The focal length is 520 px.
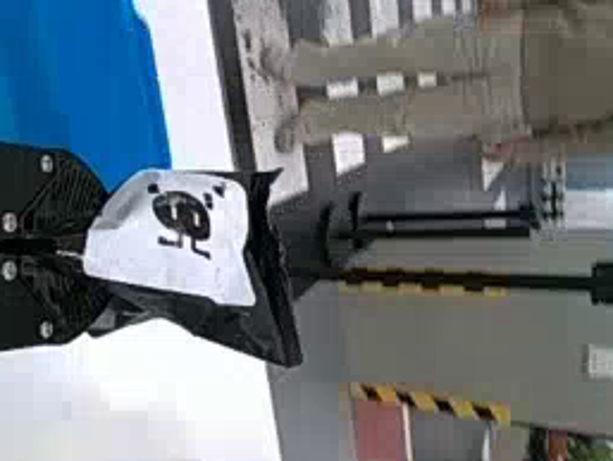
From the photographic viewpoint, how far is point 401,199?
361.8 centimetres

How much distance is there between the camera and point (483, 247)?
262.0cm

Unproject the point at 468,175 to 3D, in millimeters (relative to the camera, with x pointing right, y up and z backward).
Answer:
(1721, 583, -5663)

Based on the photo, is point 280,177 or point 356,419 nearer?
point 280,177

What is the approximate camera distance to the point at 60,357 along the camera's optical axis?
0.36 meters

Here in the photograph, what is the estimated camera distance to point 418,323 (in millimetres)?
2478

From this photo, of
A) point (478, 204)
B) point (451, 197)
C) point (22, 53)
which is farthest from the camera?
point (478, 204)

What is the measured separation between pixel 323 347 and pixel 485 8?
61.92 inches

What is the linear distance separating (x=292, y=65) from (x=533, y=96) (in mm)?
891

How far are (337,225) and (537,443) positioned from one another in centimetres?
811.8

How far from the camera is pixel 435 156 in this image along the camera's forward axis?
173.18 inches

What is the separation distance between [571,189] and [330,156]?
362.67 inches

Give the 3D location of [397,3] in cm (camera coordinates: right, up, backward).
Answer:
(58.1, 147.4, -343.7)

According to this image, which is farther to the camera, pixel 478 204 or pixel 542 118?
pixel 478 204

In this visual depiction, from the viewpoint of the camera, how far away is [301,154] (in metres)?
2.31

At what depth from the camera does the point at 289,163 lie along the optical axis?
2217 mm

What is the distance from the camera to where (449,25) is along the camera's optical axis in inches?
68.48

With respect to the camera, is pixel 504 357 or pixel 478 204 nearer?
pixel 504 357

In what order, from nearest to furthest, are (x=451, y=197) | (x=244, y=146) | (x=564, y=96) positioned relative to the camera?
(x=564, y=96)
(x=244, y=146)
(x=451, y=197)

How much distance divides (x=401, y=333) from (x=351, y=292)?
0.31m

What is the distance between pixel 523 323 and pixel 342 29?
1.67 meters

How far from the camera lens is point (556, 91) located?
163.6cm

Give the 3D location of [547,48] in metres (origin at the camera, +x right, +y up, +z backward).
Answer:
(0.716, 0.542, -1.601)
